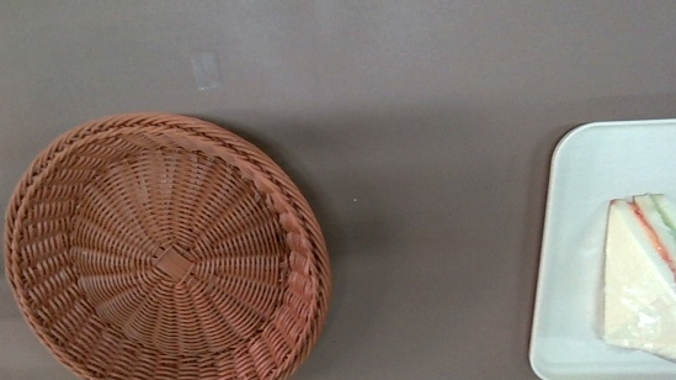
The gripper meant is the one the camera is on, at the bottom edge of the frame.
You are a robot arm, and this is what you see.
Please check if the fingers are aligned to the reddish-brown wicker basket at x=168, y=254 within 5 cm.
nope
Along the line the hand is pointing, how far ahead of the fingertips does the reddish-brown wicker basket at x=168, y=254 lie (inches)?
12 in
